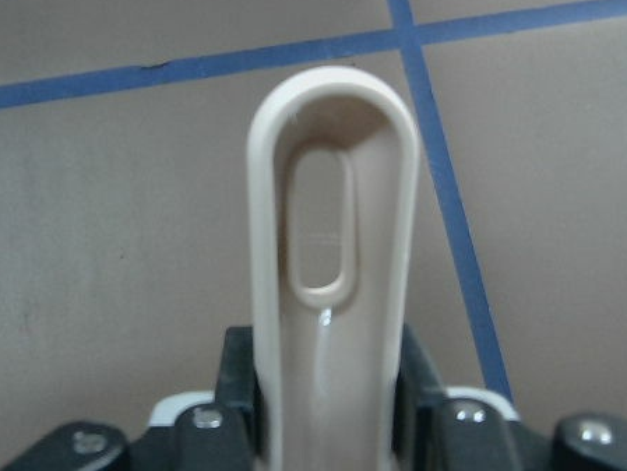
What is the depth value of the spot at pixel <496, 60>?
29.0 centimetres
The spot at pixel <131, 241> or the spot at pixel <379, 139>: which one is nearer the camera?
the spot at pixel <379, 139>
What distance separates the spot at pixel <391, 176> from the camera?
13.7 centimetres
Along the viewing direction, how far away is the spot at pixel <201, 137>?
26.6 centimetres
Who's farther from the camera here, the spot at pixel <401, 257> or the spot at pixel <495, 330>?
the spot at pixel <495, 330>
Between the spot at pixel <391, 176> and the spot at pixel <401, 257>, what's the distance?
1.7 centimetres
